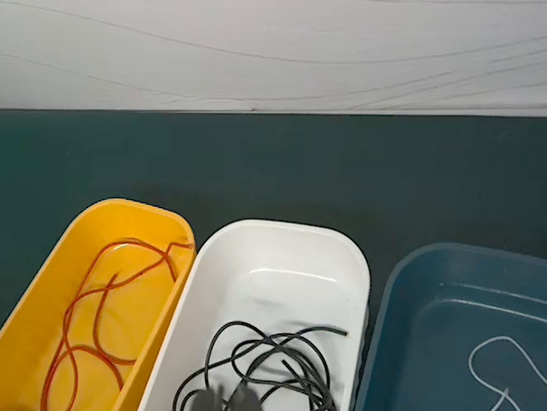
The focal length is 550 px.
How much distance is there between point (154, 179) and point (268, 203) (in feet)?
0.54

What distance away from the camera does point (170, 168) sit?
70.5cm

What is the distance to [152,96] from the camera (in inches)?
30.57

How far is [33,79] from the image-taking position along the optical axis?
818mm

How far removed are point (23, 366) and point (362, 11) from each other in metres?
0.49

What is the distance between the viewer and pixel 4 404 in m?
0.56

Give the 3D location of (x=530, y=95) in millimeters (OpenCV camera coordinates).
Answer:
(272, -115, 611)

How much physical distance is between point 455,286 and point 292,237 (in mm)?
142

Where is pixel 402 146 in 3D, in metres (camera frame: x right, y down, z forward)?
(0.140, -0.065, 0.626)

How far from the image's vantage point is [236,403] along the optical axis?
102mm

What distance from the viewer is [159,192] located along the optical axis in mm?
686

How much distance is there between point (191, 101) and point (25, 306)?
0.33 m

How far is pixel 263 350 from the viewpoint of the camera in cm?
53.9

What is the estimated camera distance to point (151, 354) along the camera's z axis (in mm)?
505

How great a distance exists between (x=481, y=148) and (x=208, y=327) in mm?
324

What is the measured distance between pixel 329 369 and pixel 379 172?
203 mm

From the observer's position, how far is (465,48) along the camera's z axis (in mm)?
581

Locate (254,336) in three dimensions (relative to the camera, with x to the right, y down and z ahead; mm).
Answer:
(-20, 110, 549)
